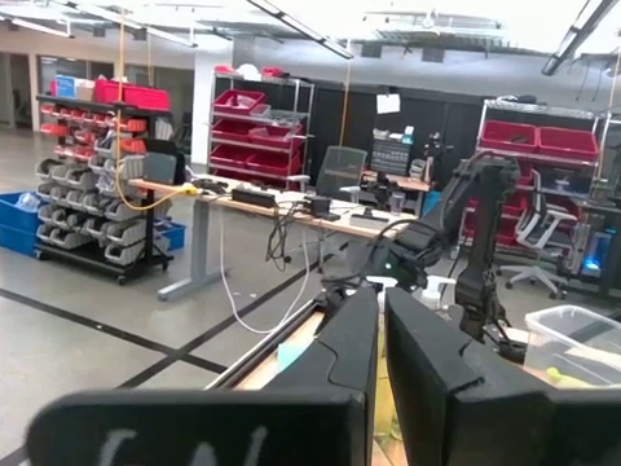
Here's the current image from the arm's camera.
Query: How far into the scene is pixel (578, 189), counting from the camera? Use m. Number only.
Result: 3.96
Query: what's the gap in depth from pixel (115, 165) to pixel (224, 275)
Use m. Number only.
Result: 0.56
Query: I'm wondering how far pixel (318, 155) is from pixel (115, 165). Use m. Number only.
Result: 2.70
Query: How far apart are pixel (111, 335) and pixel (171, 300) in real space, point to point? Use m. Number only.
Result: 0.54
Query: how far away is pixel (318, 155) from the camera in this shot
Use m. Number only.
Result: 5.12
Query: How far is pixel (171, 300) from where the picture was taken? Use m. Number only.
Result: 2.90
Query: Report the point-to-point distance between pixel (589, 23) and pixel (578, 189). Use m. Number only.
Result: 1.53
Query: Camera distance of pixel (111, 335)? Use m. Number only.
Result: 2.40
